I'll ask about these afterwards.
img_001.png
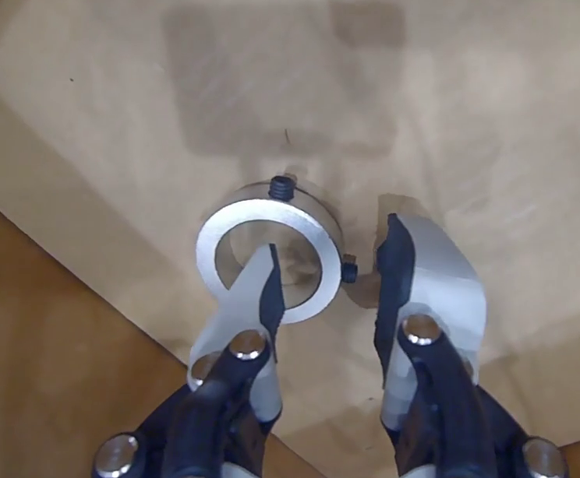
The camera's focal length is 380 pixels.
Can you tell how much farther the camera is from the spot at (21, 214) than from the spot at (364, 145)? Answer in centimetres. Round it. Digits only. 4
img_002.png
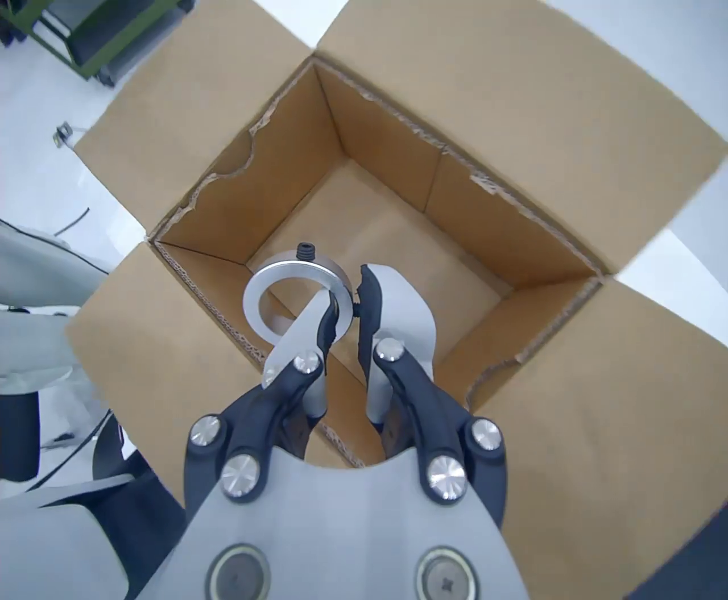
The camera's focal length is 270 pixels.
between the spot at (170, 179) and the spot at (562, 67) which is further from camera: spot at (170, 179)
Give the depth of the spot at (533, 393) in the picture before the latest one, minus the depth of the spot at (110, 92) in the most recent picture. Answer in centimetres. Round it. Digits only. -105
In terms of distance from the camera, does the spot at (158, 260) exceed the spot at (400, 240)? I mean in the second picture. Nope
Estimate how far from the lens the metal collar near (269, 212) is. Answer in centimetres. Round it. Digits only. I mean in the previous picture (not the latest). 11
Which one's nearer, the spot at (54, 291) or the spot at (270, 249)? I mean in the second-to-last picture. spot at (270, 249)
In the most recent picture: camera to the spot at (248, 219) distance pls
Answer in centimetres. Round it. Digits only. 33
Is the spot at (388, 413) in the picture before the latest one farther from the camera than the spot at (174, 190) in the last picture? Nope
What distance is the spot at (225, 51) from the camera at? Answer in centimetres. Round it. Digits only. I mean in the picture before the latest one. 11
